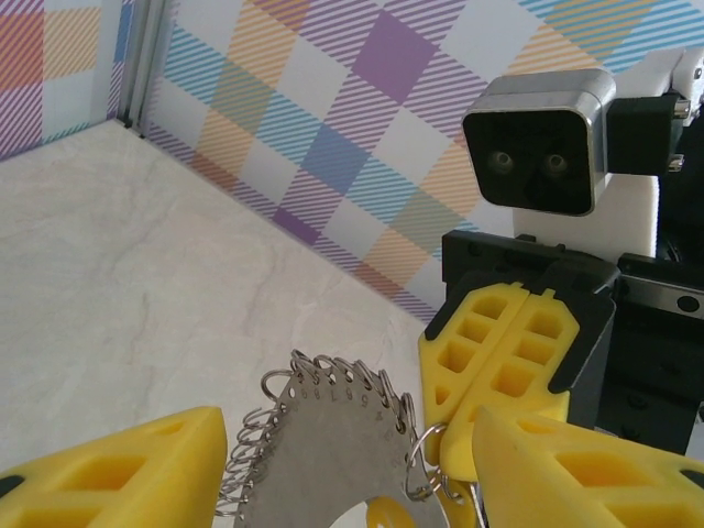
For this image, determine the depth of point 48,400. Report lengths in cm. 38.8 cm.
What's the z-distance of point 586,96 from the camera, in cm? 12.4 cm.
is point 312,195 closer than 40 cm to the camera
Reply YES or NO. NO.
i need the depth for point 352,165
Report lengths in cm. 68.4 cm.
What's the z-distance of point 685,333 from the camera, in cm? 14.9 cm.
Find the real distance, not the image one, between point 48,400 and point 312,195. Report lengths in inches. 18.7 in.
